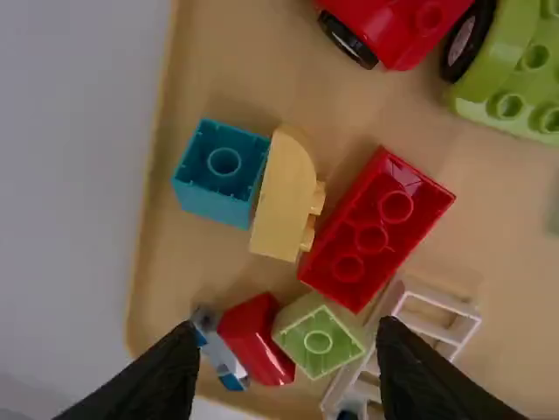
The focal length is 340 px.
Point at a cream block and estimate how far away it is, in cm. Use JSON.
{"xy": [281, 201], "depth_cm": 13.0}
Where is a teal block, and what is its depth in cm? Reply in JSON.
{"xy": [210, 204], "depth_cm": 13.9}
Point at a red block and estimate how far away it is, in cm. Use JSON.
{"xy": [376, 231], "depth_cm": 14.2}
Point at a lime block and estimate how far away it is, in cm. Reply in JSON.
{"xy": [319, 336], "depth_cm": 16.2}
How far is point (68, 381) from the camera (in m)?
0.228
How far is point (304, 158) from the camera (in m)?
0.123
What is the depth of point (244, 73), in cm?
14.6
